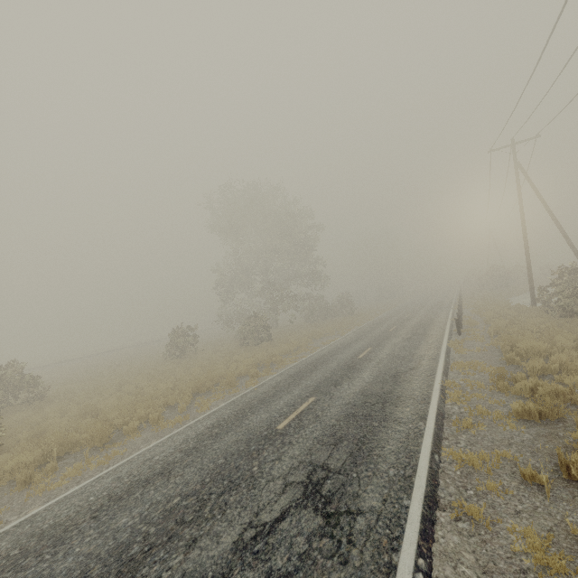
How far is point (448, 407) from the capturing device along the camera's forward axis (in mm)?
7871

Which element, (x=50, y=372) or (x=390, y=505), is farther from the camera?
(x=50, y=372)

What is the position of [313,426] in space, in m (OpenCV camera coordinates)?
(0.65, 3.61, 7.57)

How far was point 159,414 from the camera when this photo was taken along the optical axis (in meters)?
10.8

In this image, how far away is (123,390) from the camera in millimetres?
15969

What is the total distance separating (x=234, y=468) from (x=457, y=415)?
18.5 ft

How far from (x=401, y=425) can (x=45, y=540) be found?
731cm

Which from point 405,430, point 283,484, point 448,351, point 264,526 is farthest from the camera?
point 448,351

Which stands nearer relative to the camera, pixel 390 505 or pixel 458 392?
pixel 390 505

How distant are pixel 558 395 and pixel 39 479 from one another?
44.8ft

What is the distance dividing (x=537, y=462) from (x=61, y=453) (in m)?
12.6

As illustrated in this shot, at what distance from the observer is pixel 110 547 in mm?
4551

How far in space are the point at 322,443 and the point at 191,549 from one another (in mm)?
3266

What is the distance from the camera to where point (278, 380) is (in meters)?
12.8

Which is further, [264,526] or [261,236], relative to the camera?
[261,236]

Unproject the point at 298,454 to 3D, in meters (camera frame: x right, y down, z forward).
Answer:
(0.21, 3.64, 6.34)

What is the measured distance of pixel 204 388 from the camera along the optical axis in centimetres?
1385

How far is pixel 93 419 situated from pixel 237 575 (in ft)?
35.0

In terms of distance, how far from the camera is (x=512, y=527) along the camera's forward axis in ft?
13.0

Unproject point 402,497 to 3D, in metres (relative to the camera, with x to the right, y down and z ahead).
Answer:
(1.85, 3.40, 4.71)

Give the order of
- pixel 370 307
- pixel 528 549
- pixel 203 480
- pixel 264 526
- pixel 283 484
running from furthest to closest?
1. pixel 370 307
2. pixel 203 480
3. pixel 283 484
4. pixel 264 526
5. pixel 528 549

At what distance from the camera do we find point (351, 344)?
1809 cm
